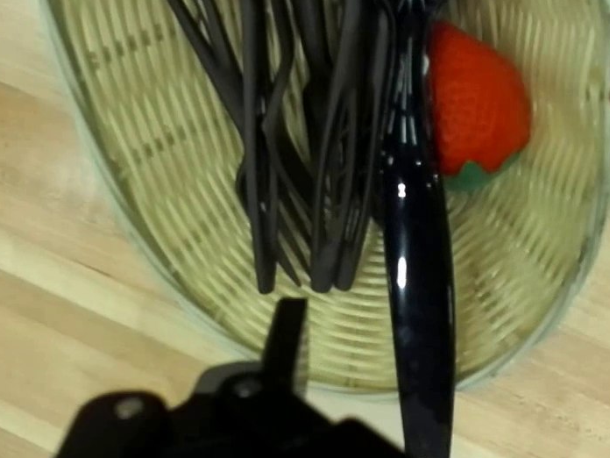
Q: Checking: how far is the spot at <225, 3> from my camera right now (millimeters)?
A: The camera is 218 mm from the spot at <225, 3>.
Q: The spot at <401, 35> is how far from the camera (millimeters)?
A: It's roughly 175 mm from the lens.
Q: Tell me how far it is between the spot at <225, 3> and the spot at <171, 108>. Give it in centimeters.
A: 4.2 cm
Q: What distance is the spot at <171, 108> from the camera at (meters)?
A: 0.236 m.
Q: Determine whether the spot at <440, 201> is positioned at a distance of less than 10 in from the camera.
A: yes
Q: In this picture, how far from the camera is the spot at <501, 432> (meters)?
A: Its depth is about 0.284 m.
